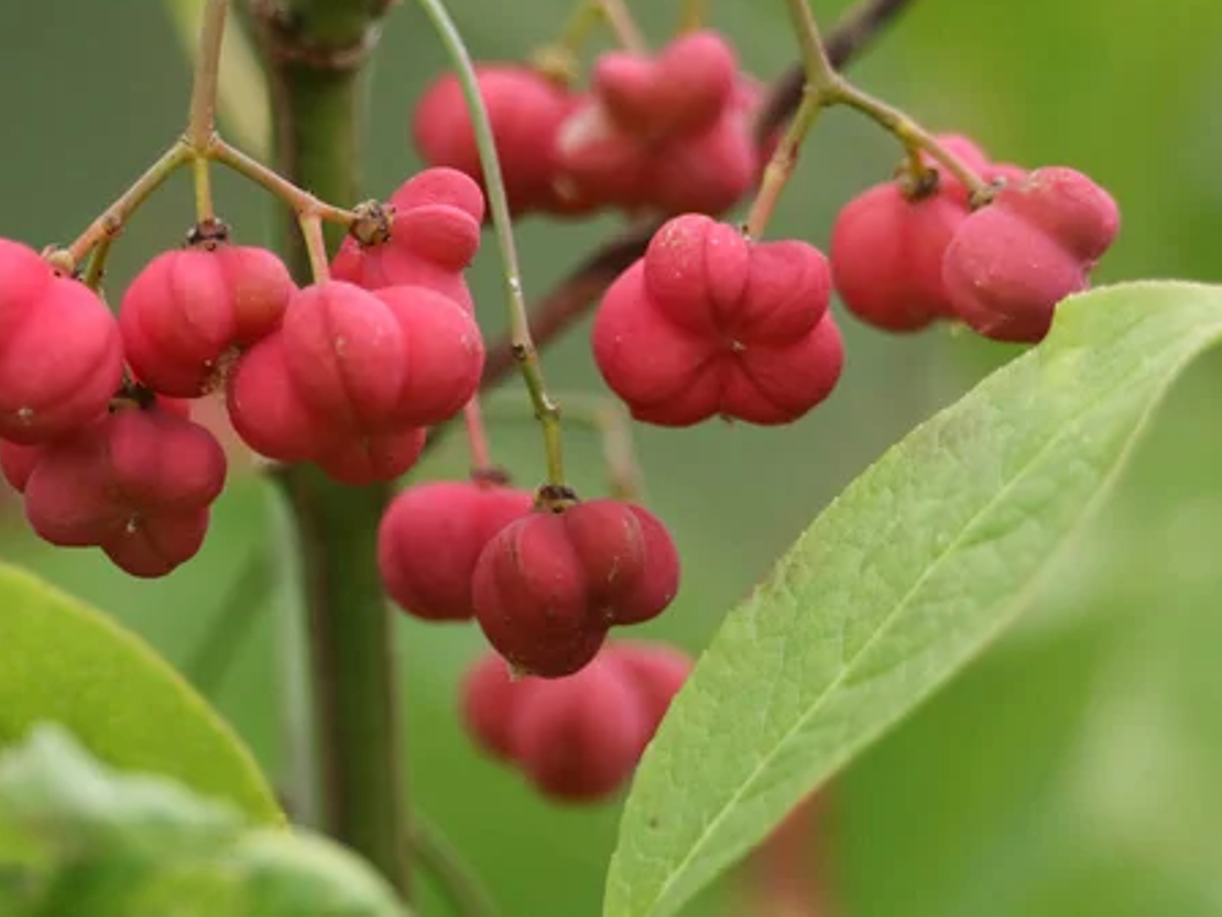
1. how wide would u say the red-pink fruit seen at [718, 328] is
(in metres)
0.013 meters
2. Depth of the pink berry seen at [200, 312] from the viewer?
Options: 0.055 meters | 0.184 meters | 0.336 meters | 0.100 meters
0.184 meters
3. what's the real distance the berry cluster stem seen at [492, 195] to the red-pink fruit seen at [718, 328]
(in metres)
0.014 meters
